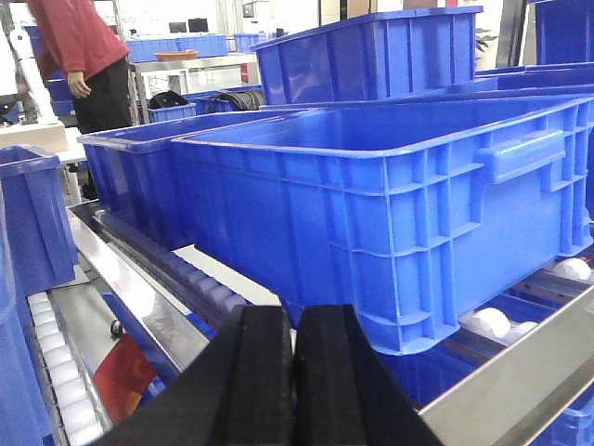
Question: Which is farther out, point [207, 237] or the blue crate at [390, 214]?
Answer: point [207, 237]

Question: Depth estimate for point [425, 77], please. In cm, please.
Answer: 95.0

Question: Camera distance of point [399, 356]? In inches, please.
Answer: 14.3

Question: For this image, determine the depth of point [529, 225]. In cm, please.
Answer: 44.0

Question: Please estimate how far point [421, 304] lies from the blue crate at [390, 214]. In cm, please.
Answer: 8.5

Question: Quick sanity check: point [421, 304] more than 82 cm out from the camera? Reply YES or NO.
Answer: NO

